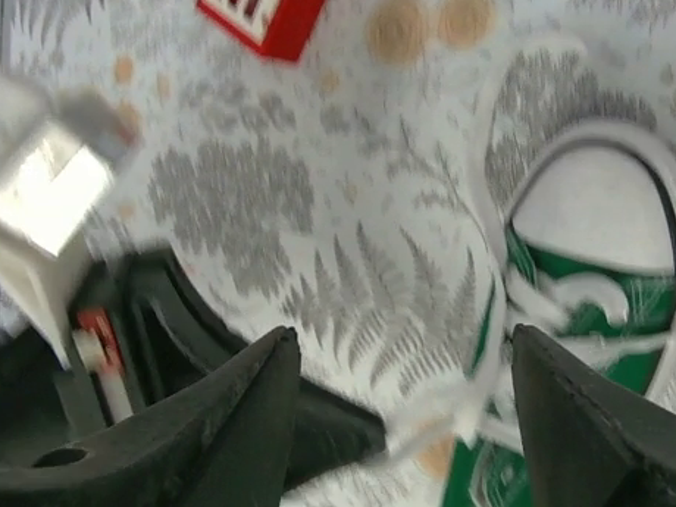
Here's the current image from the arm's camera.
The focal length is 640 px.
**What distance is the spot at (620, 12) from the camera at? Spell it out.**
Twenty-eight centimetres.

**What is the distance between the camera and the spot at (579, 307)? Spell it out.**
Twenty-six centimetres.

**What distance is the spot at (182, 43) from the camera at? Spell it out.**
Forty-five centimetres.

